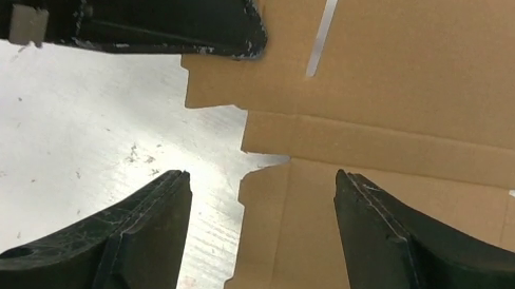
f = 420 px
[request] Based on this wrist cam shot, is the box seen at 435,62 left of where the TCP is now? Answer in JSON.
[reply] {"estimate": false}
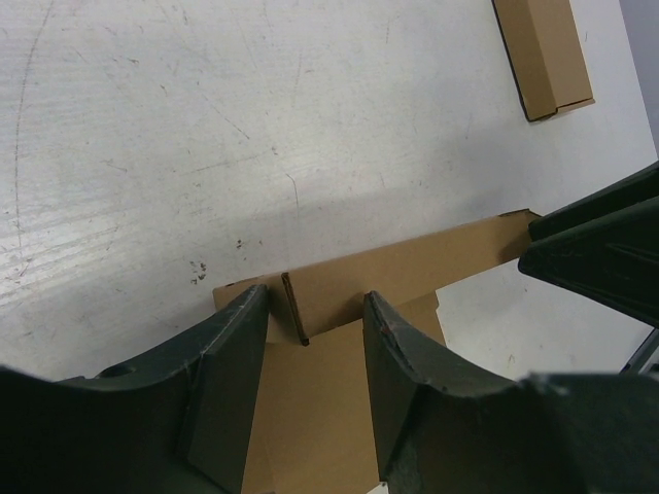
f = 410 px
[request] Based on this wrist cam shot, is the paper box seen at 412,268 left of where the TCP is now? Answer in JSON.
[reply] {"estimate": false}
